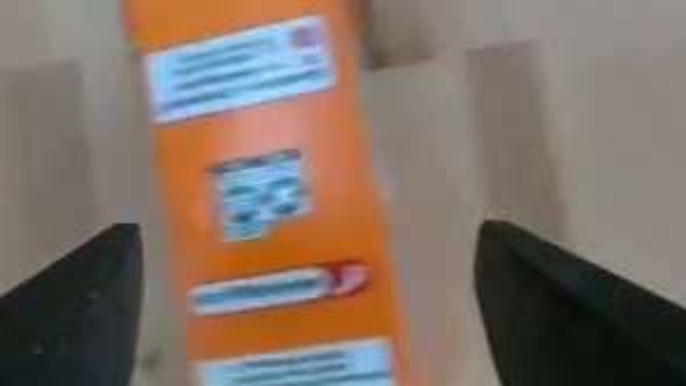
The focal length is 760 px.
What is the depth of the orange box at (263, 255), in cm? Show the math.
True size ≈ 3.9 cm
Edges: (175, 271), (384, 235)
Apparent size = √((384 - 175)² + (271 - 235)²) = 212 px
Depth = focal length · true size / apparent size = 760 · 3.9 / 212 = 14.0 cm
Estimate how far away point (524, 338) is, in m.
0.092
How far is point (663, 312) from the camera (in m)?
0.076
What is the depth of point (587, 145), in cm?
19.8
